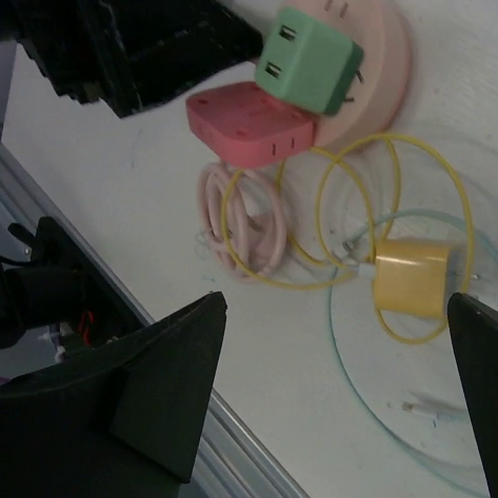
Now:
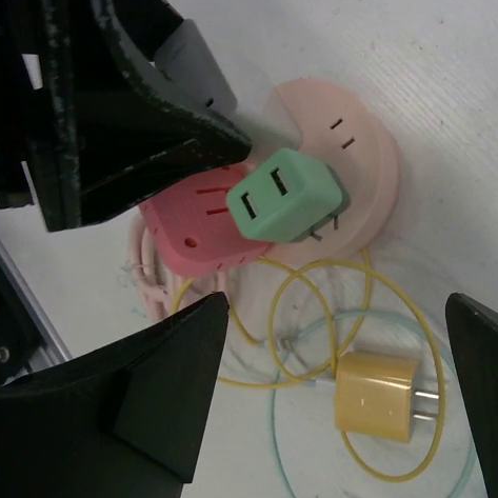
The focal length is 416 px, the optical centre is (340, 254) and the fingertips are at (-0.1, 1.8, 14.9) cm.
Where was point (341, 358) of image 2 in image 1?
[381, 240]
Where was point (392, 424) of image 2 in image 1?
[428, 302]
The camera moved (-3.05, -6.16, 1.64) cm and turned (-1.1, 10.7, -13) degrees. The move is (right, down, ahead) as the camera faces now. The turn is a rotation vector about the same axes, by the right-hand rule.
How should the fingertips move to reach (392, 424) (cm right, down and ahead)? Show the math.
Same point in image 1: (428, 302)
Lens distortion: small
With the camera's turn undone = (428, 302) rotated by (1.1, -10.7, 13) degrees = (338, 303)
Shift in y = 303 - 424 = -121 px
Pixels from centre = 303 - 254 = 49 px
Depth = (focal length * move down - pixels from centre * move ahead) / shift = (416 * (-6.16) - 49 * 1.64) / (-121) = (-2562.56 - 80.36) / (-121) = -2642.92 / (-121) = 21.8 cm
Right of the camera = (x - centre x) * depth / focal length = (392 - 340) * 21.8 / 416 = 2.7 cm
Down from the camera = (y - centre y) * depth / focal length = (424 - 254) * 21.8 / 416 = 8.9 cm
Offset = (right, down, depth) - fingertips = (2.7, 8.9, 21.8) - (-0.1, 1.8, 14.9) = (2.8, 7.1, 6.9) cm
Between the fingers? no
